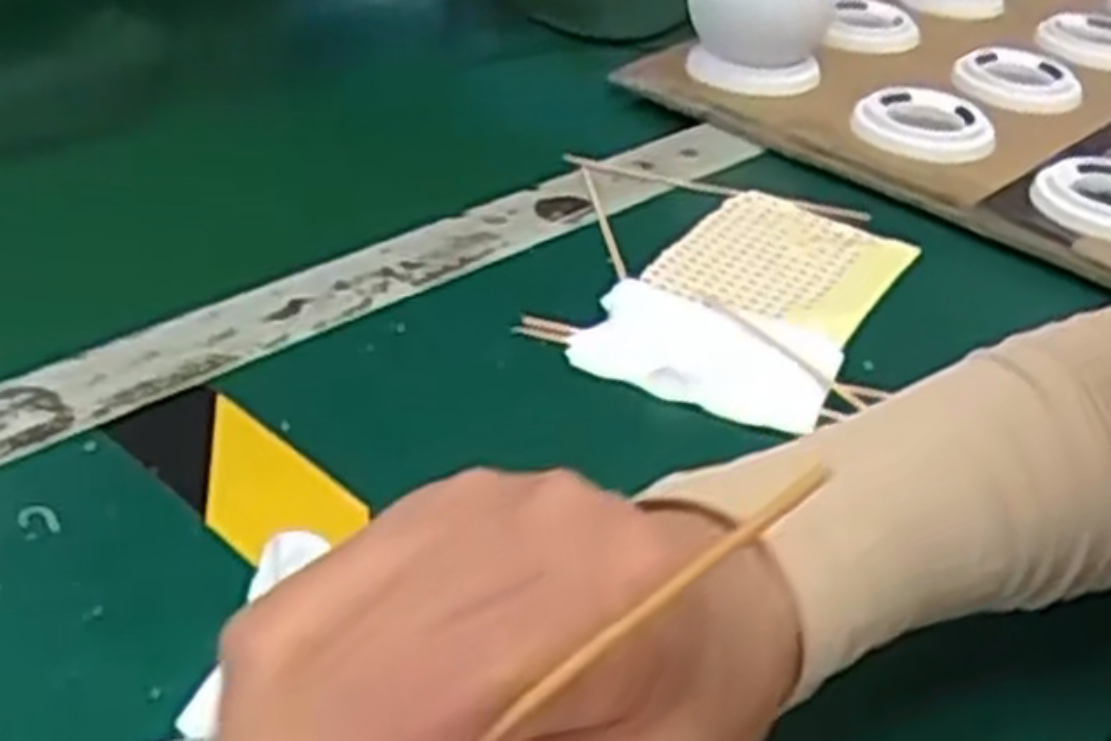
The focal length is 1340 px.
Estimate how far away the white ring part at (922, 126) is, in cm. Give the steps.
Edge pixels: (852, 110), (996, 140)
Real size ≈ 7.7 cm
Size in the image = √((996 - 852)² + (140 - 110)²) = 147 px
Depth = focal length · real size / size in the image = 1340 · 7.7 / 147 = 70.2 cm
